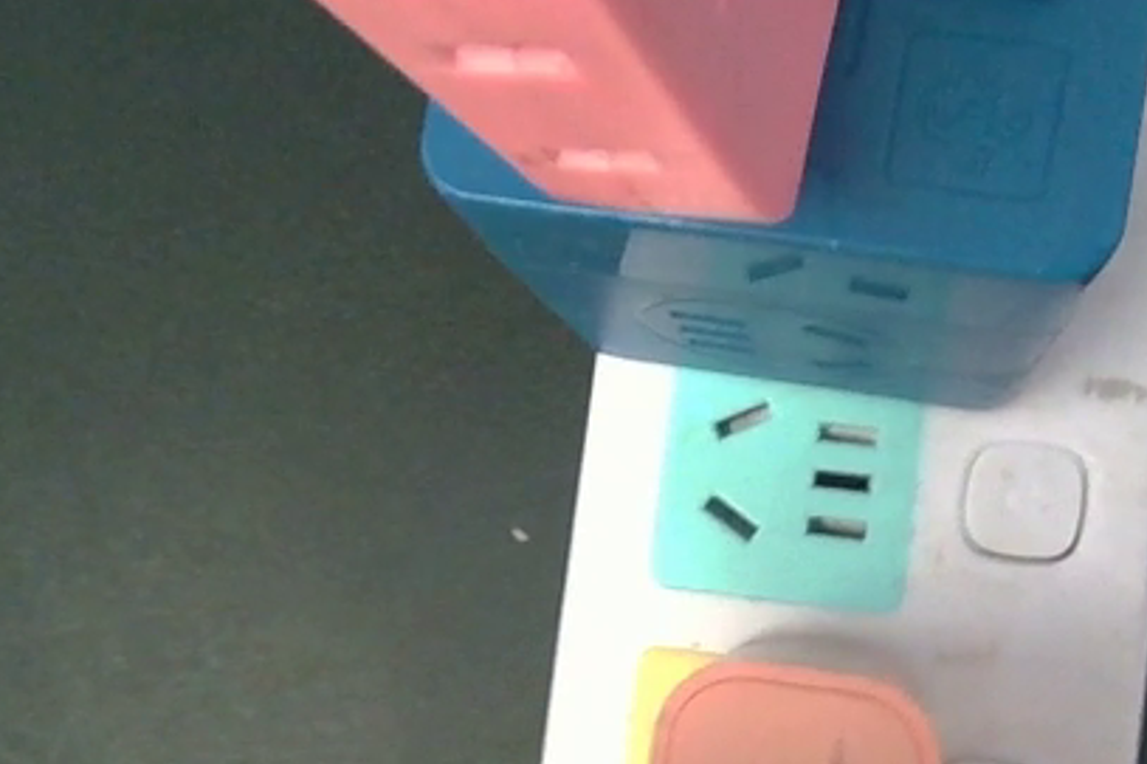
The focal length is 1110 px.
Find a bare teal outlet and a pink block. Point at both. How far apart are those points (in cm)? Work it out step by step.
Bare teal outlet: at (787, 489), depth ≈ 14.9 cm
Pink block: at (624, 23), depth ≈ 5.6 cm
Difference in the image plane ≈ 2.4 cm
Depth difference = 14.9 − 5.6 = 9.3 cm
Distance = √(difference in the image plane² + depth difference²) = √(2.4² + 9.3²) = 9.6 cm
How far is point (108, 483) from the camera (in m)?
0.191
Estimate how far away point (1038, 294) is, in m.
0.092
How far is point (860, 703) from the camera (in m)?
0.104
